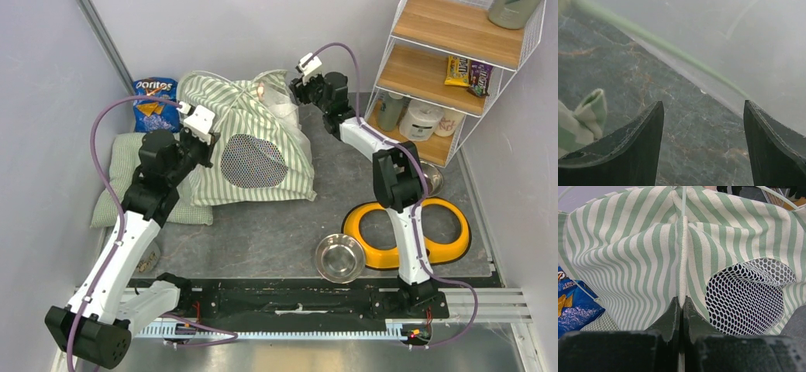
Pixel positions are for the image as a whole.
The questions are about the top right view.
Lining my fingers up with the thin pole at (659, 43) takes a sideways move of 7 centimetres left.
